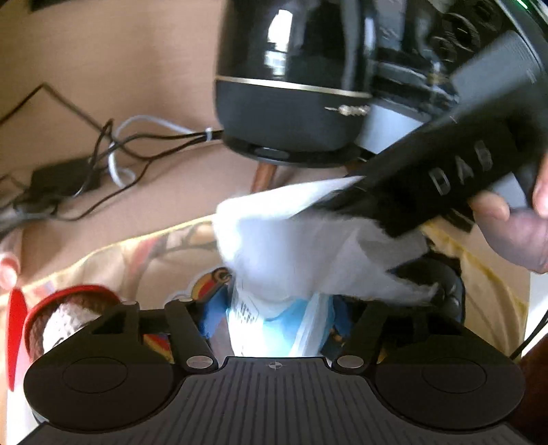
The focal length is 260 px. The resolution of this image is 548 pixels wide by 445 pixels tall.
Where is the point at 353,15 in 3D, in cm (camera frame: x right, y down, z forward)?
(8.8, -23.3, 20.2)

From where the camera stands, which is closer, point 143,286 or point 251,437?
point 251,437

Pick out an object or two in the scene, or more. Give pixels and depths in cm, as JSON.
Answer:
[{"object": "white cloth", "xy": [291, 240], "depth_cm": 11.3}, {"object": "blue-and-white plastic bag", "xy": [274, 329], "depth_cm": 12.3}, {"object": "yellow printed cloth", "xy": [137, 260], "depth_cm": 21.0}, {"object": "glossy black appliance", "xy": [291, 86], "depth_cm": 21.6}, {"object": "power brick", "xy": [69, 178], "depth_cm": 25.8}]

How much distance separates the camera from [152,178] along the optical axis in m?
0.329

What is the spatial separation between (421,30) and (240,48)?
0.299 meters

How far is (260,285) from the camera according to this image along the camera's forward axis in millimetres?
120

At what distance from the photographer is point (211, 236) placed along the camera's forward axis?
9.74 inches

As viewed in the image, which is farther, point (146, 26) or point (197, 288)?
point (146, 26)

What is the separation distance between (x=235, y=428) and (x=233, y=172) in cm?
34.7

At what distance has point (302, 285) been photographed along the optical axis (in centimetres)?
11.6

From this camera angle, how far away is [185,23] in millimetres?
284

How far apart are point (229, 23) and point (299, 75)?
11.0 cm

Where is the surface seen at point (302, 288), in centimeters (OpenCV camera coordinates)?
(1.3, 2.9, 11.7)

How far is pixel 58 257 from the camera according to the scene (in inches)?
7.68

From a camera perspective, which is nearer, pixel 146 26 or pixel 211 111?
pixel 146 26

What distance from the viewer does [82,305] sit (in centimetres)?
10.3

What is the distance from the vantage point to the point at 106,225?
243 mm

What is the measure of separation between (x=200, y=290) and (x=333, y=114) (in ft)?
0.680
